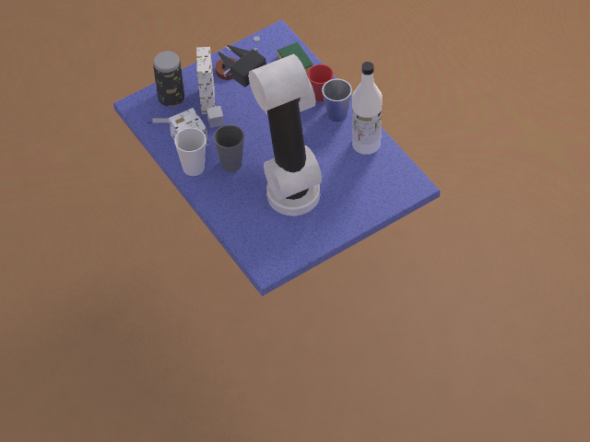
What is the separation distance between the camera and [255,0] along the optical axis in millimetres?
5451

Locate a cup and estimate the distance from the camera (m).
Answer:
[191, 150], 4.018 m

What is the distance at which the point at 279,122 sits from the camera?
372.4 centimetres

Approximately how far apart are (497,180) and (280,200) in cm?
123.8

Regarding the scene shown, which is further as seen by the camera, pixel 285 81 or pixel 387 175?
pixel 387 175

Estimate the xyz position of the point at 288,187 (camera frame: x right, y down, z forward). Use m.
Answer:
(-0.017, -0.084, 3.841)

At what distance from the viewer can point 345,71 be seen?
17.186 feet

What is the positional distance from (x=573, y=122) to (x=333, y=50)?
85.9cm

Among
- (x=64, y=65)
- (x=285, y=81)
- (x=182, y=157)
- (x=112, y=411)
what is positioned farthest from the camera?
(x=64, y=65)

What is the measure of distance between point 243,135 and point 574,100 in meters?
1.606

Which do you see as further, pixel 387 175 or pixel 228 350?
pixel 228 350

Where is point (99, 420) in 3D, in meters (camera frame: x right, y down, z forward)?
(-0.567, 0.577, 4.455)

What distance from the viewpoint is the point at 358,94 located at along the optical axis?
153.02 inches

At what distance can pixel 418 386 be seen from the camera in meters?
4.494

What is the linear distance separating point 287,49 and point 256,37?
4.50 inches

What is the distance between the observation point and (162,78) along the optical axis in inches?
159.94

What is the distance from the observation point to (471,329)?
15.113ft

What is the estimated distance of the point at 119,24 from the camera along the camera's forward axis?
5.398 m
